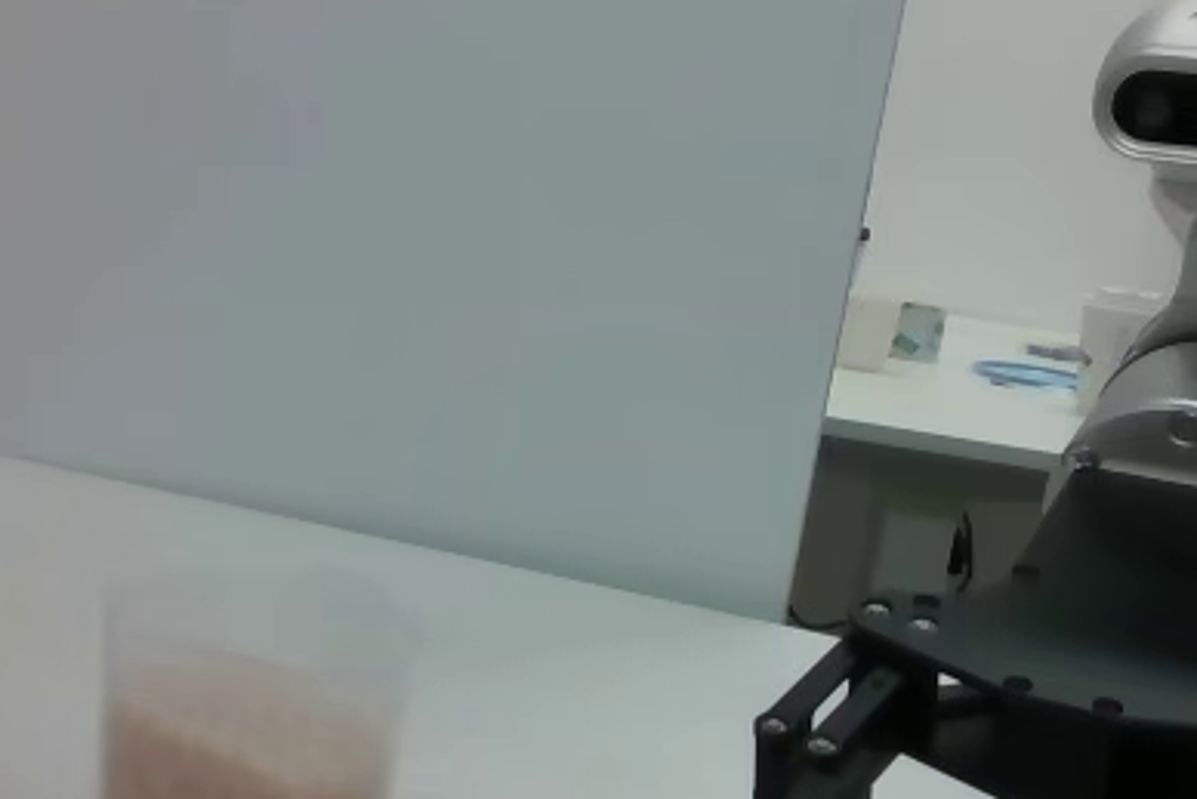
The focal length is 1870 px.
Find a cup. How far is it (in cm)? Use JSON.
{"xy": [251, 692], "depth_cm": 41.0}
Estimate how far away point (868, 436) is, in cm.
155.4
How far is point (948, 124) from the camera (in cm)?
217.0
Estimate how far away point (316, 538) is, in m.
0.795
